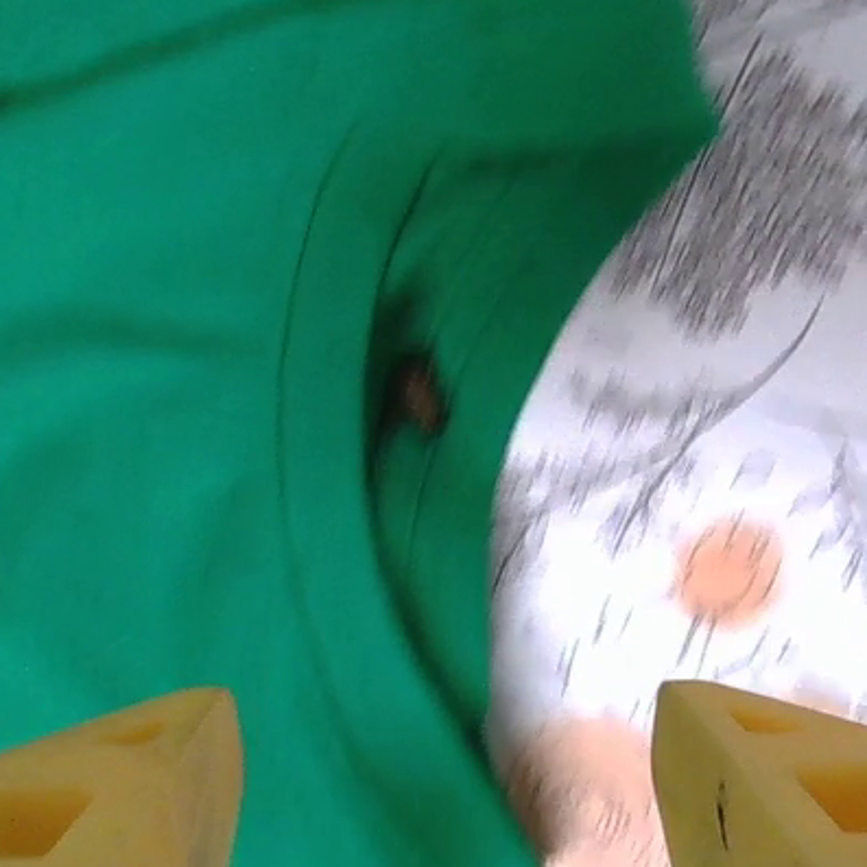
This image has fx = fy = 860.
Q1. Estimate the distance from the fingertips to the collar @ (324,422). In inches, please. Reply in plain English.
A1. The Euclidean distance from the gripper fingertips to the collar @ (324,422) is 4.1 inches.

